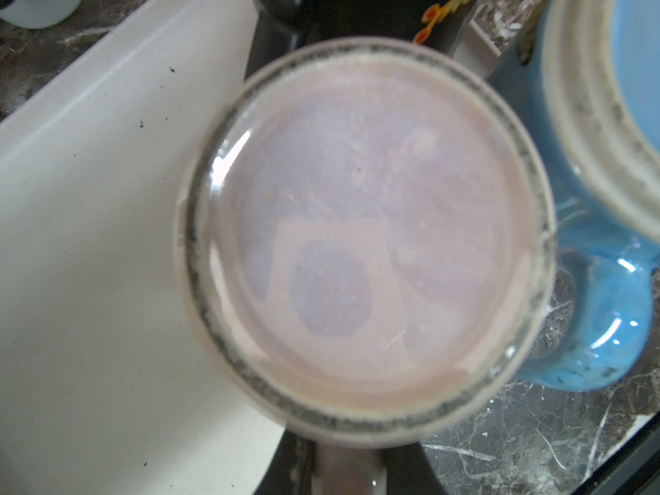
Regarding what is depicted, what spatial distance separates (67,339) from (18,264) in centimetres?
5.3

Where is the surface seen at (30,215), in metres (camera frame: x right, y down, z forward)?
(-0.183, -0.019, 0.182)

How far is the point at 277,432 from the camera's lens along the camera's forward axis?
0.165 metres

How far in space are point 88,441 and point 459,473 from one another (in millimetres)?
220

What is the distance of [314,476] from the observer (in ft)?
0.198

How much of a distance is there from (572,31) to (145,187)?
0.680 ft

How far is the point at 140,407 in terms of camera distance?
171mm

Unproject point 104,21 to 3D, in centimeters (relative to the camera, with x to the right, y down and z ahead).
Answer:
(-14.8, -13.9, 19.1)

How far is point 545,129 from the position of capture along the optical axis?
63 millimetres

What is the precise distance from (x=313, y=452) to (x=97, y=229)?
188 mm

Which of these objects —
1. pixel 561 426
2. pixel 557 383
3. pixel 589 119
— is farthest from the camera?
pixel 561 426

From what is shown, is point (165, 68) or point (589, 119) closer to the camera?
point (589, 119)

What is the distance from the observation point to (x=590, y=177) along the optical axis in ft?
0.193

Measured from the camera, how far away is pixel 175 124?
0.181 m

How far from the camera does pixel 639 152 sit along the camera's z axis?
5.3 centimetres

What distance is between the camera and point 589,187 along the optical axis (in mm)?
60

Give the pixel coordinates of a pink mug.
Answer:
(360, 239)

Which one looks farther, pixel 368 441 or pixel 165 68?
pixel 165 68
